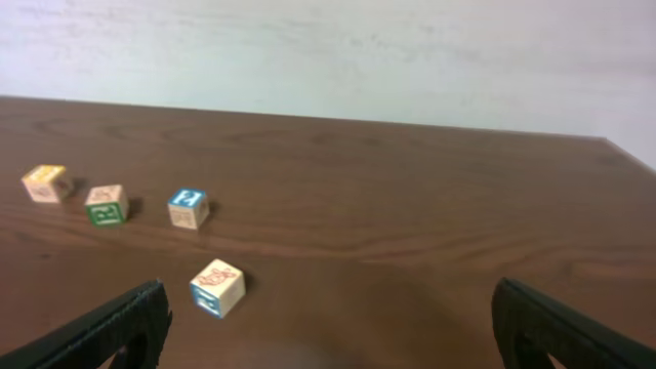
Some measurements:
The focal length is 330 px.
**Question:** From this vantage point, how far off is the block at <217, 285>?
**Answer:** It's about 10.4in away.

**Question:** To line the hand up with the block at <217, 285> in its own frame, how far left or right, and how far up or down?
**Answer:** The gripper should go 3.4in to the left and 4.4in down.

